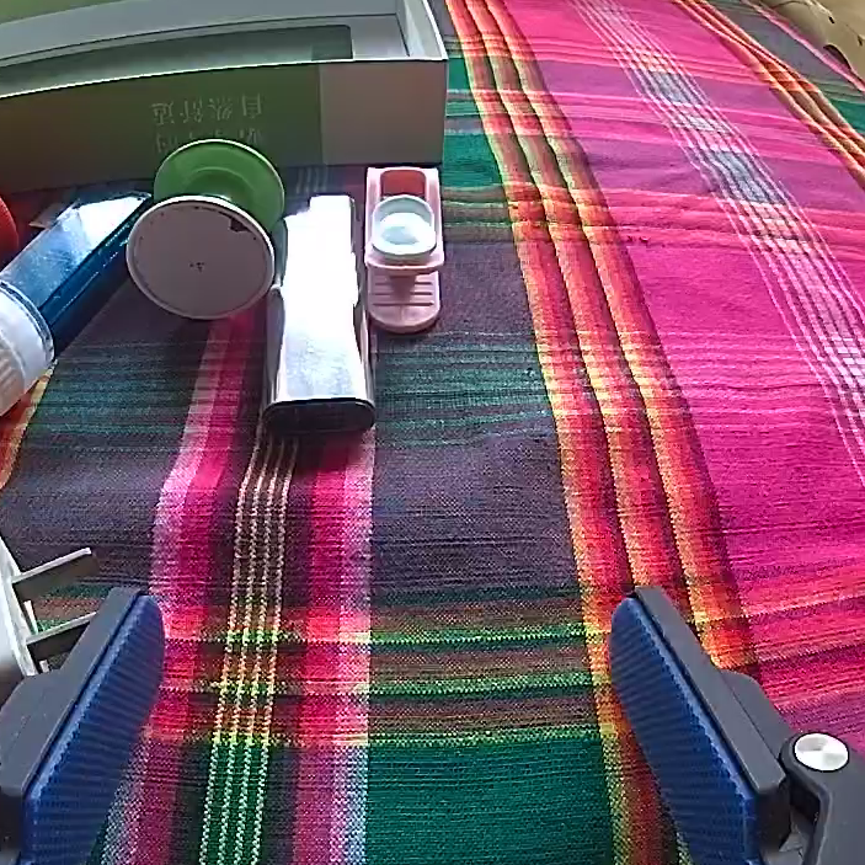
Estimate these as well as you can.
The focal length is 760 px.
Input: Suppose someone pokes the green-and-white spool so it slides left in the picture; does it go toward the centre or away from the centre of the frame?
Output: Away from the centre
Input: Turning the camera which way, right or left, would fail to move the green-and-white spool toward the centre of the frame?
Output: Right
